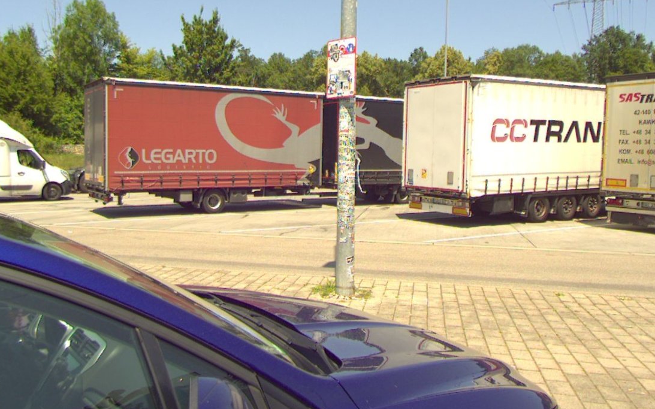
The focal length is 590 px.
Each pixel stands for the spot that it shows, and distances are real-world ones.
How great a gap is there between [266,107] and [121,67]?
79.4ft

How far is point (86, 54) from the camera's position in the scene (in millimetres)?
39376

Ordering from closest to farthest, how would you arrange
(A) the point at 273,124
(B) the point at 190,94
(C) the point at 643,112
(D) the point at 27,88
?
(C) the point at 643,112 < (B) the point at 190,94 < (A) the point at 273,124 < (D) the point at 27,88

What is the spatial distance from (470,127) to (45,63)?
37.5m

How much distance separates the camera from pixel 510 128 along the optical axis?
56.5 ft

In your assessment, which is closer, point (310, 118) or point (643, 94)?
point (643, 94)

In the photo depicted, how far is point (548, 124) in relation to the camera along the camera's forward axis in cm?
1822

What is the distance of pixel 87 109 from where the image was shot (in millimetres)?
17772

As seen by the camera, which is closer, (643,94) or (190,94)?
(643,94)

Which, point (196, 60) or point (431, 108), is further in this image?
point (196, 60)

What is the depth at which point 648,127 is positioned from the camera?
1610 cm

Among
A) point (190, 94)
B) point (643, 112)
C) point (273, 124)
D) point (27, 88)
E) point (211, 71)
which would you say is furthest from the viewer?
point (211, 71)

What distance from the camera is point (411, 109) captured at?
17731 mm

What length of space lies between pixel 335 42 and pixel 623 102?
12767 millimetres

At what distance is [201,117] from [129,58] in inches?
1010

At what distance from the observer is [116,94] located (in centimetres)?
1674

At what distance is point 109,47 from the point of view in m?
39.5

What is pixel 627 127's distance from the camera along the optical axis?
16549mm

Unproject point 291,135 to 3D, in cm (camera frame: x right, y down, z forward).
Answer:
(-130, -234, 2050)

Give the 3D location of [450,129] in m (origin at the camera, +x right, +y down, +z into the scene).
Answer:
(3.33, -1.99, 16.54)

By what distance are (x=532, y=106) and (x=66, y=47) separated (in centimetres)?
3403

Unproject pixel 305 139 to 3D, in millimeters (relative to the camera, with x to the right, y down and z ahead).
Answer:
(-829, -2234, 20897)

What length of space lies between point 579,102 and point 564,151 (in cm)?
161
